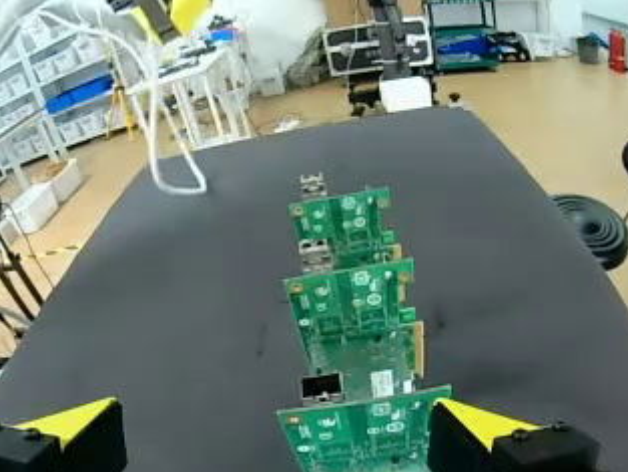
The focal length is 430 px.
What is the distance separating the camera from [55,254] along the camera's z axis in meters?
2.310

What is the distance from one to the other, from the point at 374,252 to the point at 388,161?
367 mm

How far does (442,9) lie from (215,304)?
3930mm

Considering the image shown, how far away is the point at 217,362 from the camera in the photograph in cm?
36.5

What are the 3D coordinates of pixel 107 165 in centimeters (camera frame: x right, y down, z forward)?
(-184.2, -65.1, 345.2)

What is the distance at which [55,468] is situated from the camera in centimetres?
6.1

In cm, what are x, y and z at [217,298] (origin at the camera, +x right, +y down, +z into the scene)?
(-10.3, 6.7, 44.4)

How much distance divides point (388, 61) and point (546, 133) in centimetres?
106.6

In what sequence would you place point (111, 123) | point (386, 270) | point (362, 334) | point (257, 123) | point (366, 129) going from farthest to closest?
point (111, 123) > point (257, 123) > point (366, 129) > point (362, 334) > point (386, 270)

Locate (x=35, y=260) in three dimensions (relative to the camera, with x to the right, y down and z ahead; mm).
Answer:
(-1796, 136, 2311)

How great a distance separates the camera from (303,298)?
8.49 inches

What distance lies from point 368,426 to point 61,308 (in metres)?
0.483

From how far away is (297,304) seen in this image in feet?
0.717

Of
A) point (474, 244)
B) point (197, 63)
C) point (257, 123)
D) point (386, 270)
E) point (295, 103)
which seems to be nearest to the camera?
point (386, 270)

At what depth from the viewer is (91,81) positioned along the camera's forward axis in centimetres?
372.7

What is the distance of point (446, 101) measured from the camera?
2.897 meters

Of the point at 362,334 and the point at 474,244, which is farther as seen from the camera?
the point at 474,244

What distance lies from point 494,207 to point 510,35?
12.932 feet

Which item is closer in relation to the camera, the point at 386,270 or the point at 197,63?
the point at 386,270

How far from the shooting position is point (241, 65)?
134.97 inches

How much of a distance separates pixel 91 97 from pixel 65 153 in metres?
0.724

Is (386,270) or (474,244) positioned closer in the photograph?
(386,270)

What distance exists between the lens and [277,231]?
53.0cm
